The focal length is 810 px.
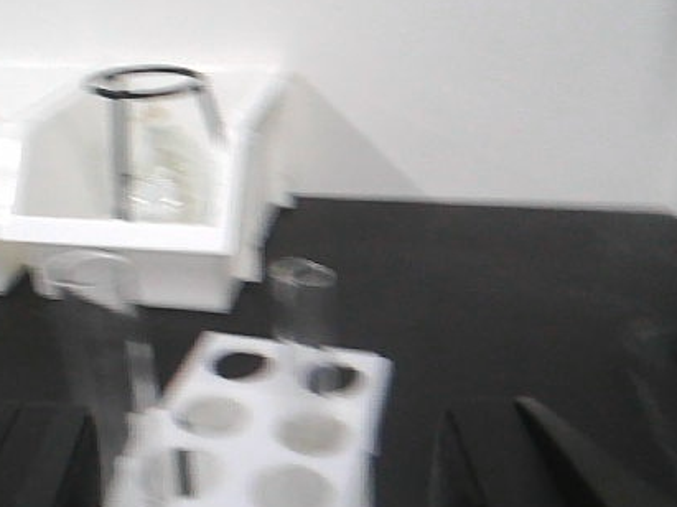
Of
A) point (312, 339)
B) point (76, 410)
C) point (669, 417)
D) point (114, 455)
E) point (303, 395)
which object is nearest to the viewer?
point (76, 410)

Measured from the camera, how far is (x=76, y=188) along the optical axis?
0.589 metres

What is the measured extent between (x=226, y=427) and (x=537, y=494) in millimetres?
182

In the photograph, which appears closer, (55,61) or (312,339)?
(312,339)

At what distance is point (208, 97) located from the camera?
57.1cm

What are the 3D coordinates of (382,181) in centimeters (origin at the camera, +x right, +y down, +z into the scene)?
(3.8, -6.1, 69.8)

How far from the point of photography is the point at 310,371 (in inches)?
10.49

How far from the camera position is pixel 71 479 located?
0.094 metres

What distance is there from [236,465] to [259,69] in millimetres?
470

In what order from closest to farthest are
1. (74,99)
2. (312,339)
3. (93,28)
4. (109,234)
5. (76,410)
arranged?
1. (76,410)
2. (312,339)
3. (109,234)
4. (74,99)
5. (93,28)

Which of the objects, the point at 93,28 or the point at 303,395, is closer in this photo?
the point at 303,395

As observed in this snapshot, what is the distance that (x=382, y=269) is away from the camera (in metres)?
0.582

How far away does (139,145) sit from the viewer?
0.552 meters

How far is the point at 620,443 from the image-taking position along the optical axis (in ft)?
1.364

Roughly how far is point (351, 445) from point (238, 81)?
463 millimetres

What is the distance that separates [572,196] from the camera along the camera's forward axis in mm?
684

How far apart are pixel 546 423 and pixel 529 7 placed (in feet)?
1.887

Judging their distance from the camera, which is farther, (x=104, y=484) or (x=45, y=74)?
(x=45, y=74)

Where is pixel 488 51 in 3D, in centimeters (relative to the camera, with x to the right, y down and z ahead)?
(11.5, -15.7, 64.4)

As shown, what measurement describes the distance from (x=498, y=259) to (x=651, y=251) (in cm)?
11.1

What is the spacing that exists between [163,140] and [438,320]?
226mm

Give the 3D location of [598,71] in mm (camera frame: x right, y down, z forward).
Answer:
(197, -139, 642)

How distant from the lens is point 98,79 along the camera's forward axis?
562mm
